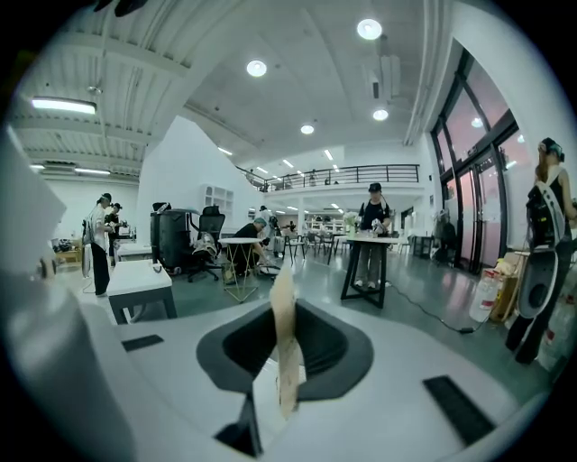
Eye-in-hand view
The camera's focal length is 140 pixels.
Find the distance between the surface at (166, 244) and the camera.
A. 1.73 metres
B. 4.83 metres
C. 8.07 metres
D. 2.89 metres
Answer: A
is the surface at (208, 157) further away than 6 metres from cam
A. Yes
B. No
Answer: B
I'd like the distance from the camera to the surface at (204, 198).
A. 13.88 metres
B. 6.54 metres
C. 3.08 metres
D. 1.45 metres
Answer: C
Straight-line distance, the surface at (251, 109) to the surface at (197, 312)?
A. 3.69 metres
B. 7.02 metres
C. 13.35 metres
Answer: B
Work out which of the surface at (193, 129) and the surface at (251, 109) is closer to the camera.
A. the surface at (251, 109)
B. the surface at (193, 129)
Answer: B
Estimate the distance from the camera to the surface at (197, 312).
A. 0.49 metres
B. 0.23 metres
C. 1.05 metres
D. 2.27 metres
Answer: C
